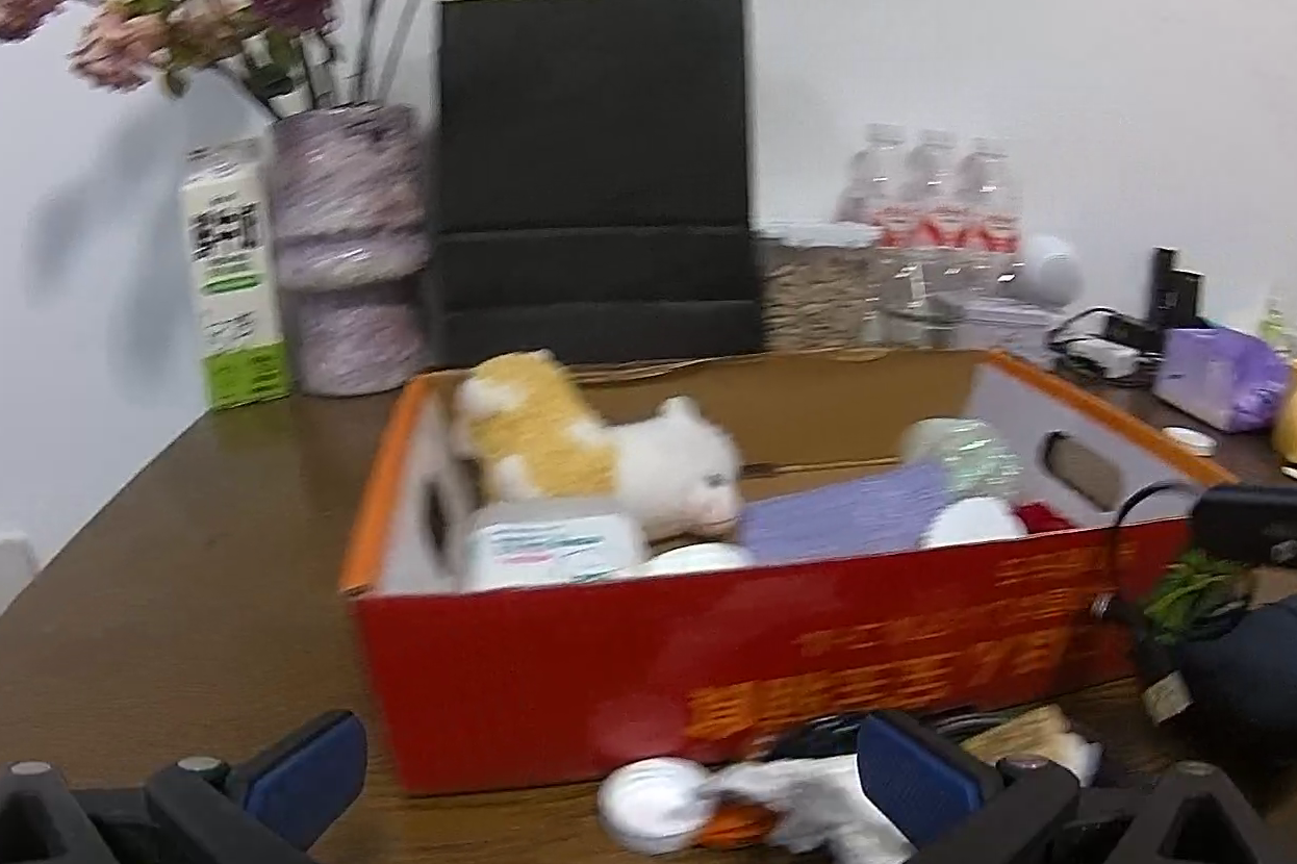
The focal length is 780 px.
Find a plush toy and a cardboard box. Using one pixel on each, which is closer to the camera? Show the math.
Plush toy: pixel (535, 440), depth ≈ 32.8 cm
Cardboard box: pixel (581, 680), depth ≈ 20.4 cm
Depths: 20.4 < 32.8
Closer: cardboard box
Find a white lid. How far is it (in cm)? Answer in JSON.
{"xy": [657, 802], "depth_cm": 20.3}
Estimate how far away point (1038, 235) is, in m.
0.696
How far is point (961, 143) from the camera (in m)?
0.669
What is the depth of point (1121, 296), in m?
0.761
